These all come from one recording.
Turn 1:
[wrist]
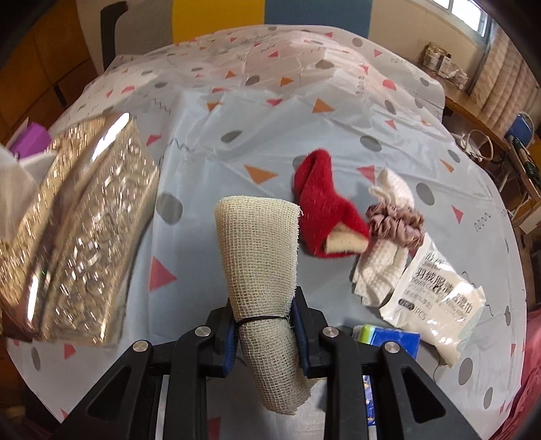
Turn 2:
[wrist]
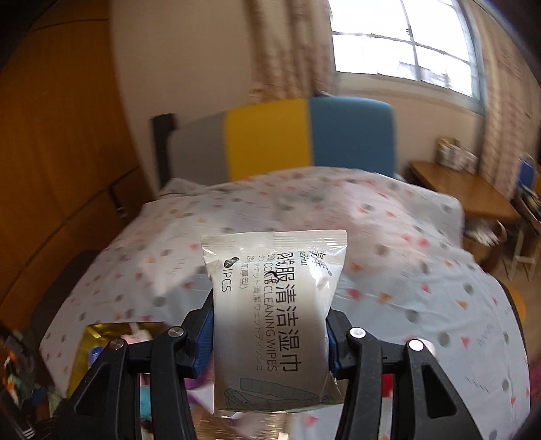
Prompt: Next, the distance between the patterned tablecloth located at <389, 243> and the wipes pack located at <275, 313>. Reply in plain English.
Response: Around 435 mm, point to point.

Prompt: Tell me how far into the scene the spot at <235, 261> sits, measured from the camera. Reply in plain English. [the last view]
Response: Roughly 104 mm from the viewpoint.

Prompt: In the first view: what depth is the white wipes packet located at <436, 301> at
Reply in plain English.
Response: 116 mm.

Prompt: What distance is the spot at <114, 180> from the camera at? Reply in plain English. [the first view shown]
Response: 114 mm, roughly.

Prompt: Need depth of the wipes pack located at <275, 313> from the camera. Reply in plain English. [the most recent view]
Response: Close to 86 mm.

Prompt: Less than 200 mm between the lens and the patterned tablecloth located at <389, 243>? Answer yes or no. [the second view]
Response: No.

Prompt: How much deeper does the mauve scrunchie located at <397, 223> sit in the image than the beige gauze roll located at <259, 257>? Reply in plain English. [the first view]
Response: The gap is 44 mm.

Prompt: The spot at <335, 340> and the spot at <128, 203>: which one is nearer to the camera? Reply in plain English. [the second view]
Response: That would be the spot at <335, 340>.

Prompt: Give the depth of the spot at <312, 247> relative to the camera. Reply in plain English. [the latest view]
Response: I'd estimate 108 mm.

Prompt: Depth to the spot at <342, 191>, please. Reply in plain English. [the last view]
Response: Looks like 622 mm.

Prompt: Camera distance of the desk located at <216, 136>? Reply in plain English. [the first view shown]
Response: Around 226 mm.

